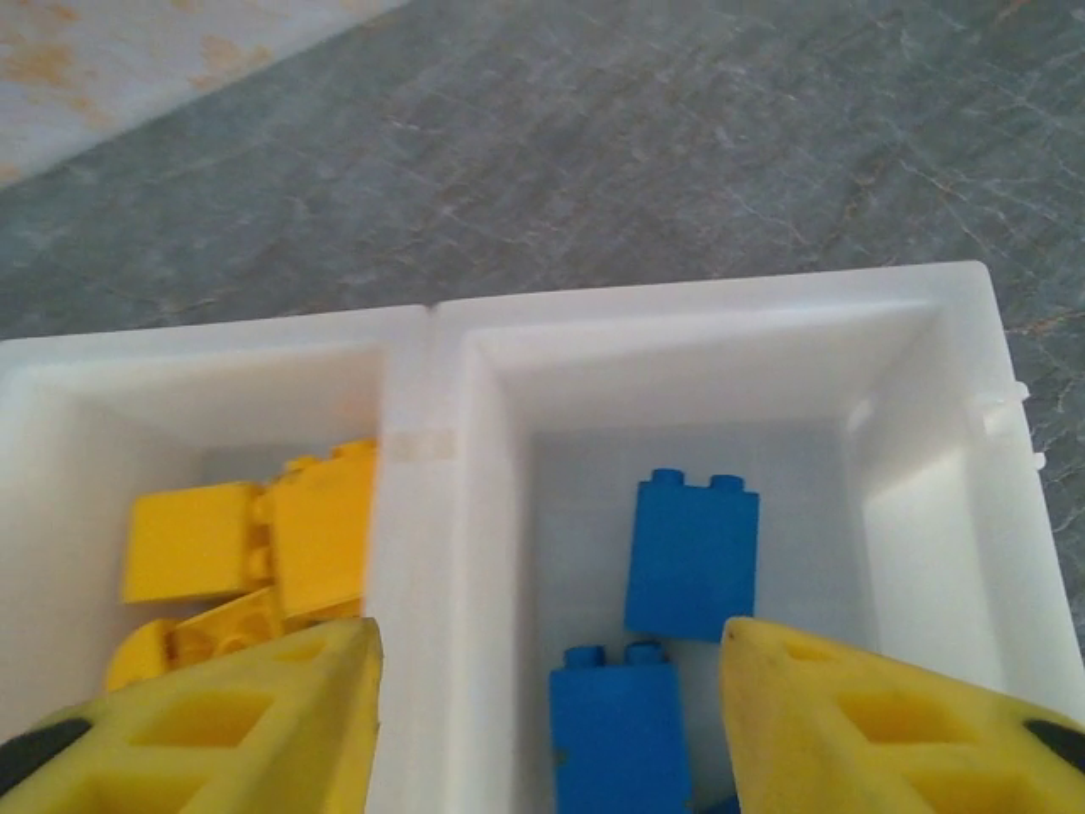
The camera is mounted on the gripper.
Width across the blue lego at pixel column 695, row 533, please. -> About 3.2 centimeters.
Find the distance between the blue lego at pixel column 695, row 533 and the yellow brick at pixel column 197, row 546. -> About 14.3 centimeters.
Tell me the distance from the camera to the yellow brick at pixel column 197, row 546. -> About 19.3 centimeters.
